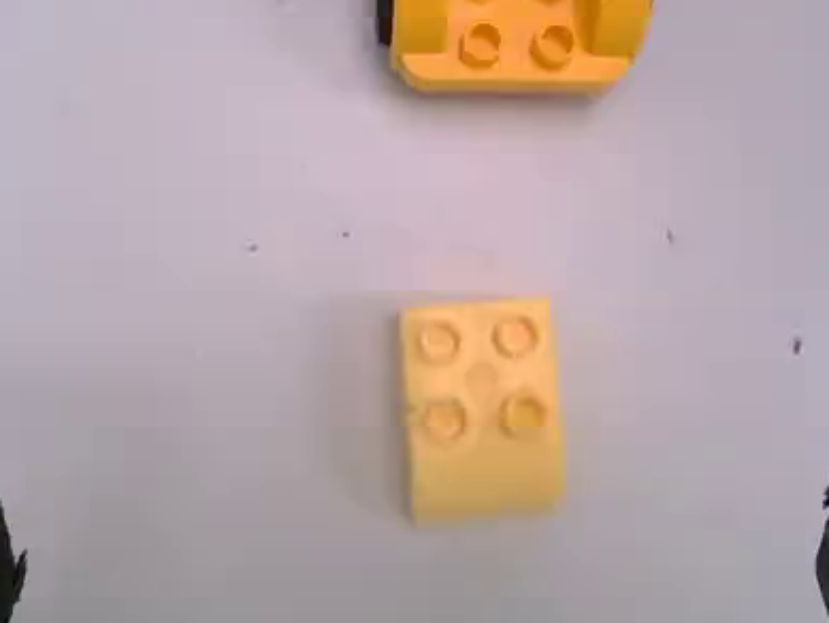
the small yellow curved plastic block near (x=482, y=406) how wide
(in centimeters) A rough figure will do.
approx. 3 centimeters
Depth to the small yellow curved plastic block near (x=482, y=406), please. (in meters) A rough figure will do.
approx. 0.17 meters
